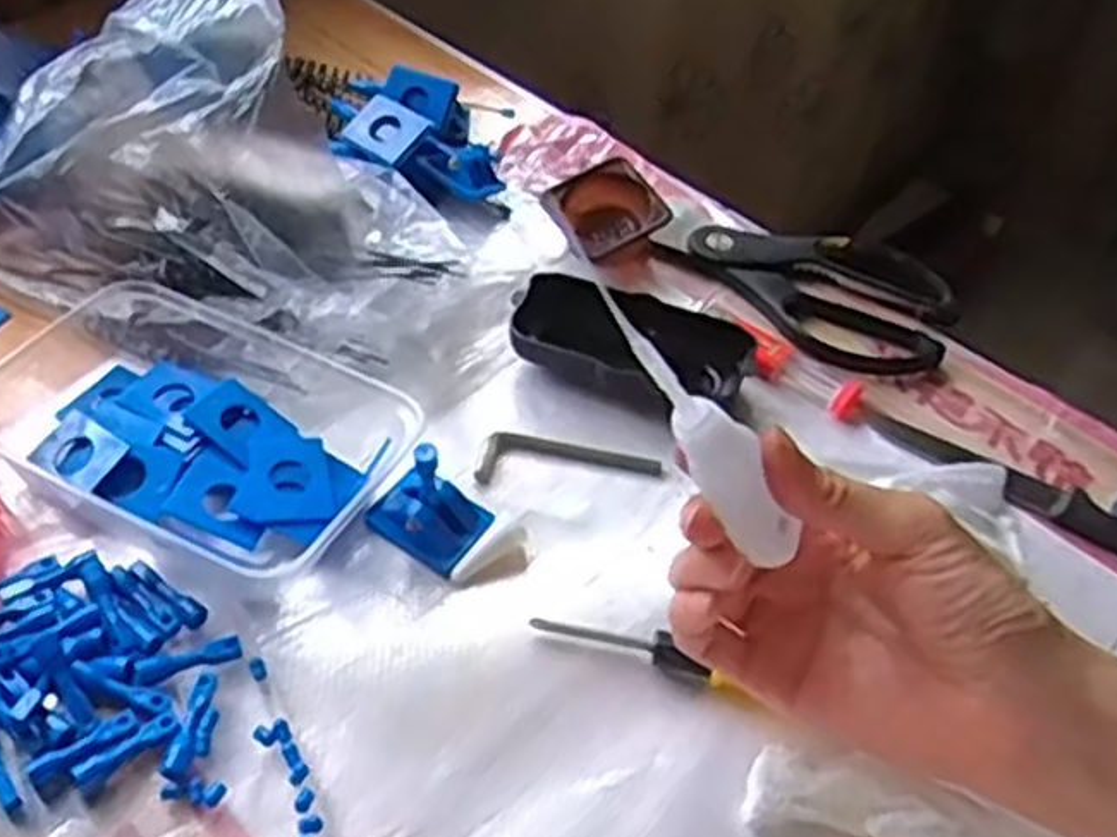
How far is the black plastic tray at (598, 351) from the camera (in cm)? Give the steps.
Edges: (514, 309), (742, 384)
Actual span: about 11.1 cm
Apparent span = sqrt((742 - 514)^2 + (384 - 309)^2) = 240 px
Focal length: about 1150 px
Distance = focal length * actual span / apparent span = 1150 * 11.1 / 240 = 53.2 cm
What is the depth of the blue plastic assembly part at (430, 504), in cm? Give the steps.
Edges: (394, 483), (475, 547)
Actual span: about 4.1 cm
Apparent span = sqrt((475 - 394)^2 + (547 - 483)^2) = 103 px
Distance = focal length * actual span / apparent span = 1150 * 4.1 / 103 = 45.8 cm
